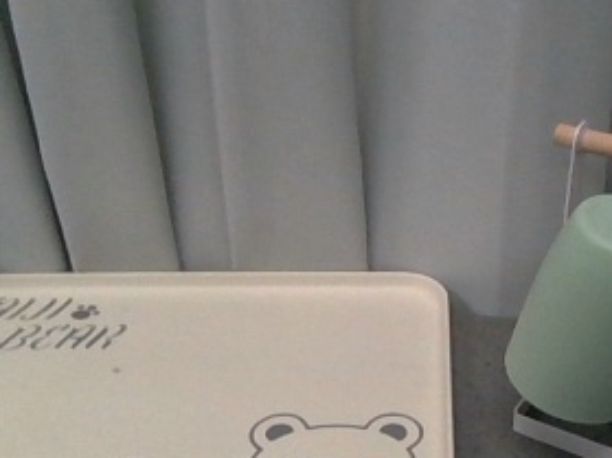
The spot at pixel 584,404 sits 42.5 cm from the camera.
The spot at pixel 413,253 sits 65.1 cm from the camera.
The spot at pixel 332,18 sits 56.9 cm from the camera.
